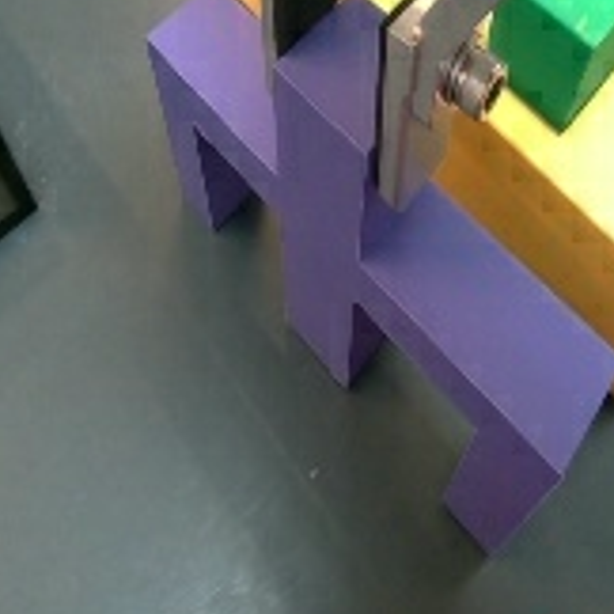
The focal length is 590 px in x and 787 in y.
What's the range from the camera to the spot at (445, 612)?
It's 193 mm away.
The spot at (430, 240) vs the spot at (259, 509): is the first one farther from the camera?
no
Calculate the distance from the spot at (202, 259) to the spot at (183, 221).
Best guess: 16 mm.
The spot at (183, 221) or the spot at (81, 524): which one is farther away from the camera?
The spot at (183, 221), I'd say.
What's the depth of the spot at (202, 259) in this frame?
The depth is 237 mm.
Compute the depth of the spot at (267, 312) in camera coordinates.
The spot at (267, 312) sits about 229 mm away.
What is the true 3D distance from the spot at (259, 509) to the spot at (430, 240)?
I'd say 90 mm.
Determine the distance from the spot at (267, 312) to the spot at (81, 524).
roughly 84 mm
